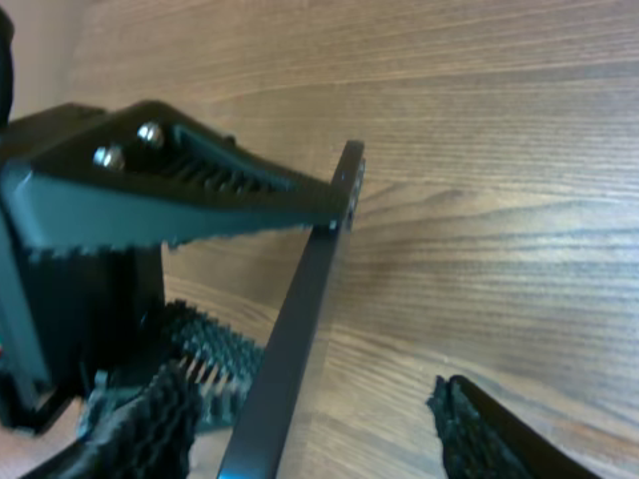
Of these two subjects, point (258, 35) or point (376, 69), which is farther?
point (258, 35)

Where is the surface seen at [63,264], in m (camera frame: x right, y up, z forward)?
(-0.073, -0.007, 0.123)

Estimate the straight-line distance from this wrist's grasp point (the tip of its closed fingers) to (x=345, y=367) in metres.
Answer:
0.26

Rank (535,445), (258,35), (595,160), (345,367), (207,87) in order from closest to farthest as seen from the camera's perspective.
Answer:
1. (535,445)
2. (595,160)
3. (345,367)
4. (258,35)
5. (207,87)

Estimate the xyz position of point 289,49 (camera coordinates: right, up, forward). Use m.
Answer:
(-0.030, 0.192, 0.435)

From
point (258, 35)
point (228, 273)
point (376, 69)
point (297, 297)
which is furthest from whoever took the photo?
point (258, 35)

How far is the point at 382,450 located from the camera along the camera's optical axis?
1.040 ft

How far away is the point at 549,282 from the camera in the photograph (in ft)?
0.90

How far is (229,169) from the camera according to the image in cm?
13.1

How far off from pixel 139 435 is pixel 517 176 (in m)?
0.29

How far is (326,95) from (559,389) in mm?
299

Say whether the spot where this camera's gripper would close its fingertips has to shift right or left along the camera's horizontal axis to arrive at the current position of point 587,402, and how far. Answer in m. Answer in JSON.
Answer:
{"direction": "right", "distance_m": 0.159}

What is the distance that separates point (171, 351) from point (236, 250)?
257mm

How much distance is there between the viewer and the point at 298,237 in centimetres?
38.9

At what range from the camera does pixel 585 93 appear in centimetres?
28.2

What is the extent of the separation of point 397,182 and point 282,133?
0.14 m

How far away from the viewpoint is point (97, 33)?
664 millimetres

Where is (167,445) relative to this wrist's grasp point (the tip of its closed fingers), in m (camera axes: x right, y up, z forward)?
(-0.028, -0.002, -0.019)

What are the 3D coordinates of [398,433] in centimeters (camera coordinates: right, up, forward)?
(5.8, -14.0, 31.2)

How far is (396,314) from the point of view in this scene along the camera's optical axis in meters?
0.33

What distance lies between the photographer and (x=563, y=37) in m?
0.29

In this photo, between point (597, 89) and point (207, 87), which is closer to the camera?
point (597, 89)

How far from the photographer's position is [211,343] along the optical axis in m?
0.18

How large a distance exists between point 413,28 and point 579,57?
13.4 centimetres

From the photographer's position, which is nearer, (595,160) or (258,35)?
(595,160)

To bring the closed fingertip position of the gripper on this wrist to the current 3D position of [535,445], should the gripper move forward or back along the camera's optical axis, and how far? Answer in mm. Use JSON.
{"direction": "back", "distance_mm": 32}
